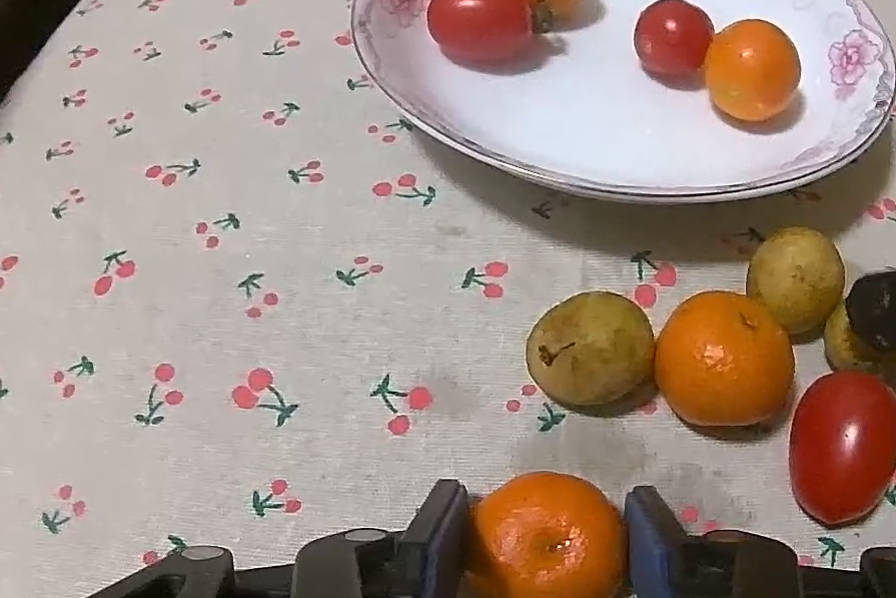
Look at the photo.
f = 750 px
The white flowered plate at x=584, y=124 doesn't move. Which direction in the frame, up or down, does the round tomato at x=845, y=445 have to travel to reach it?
Up.
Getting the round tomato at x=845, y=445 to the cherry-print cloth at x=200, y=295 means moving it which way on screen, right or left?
Left.
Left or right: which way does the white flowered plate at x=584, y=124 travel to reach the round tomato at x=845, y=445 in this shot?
Right.
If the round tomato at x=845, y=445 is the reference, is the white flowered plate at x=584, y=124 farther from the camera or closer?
Farther.
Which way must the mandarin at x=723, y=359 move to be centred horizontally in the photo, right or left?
Left.
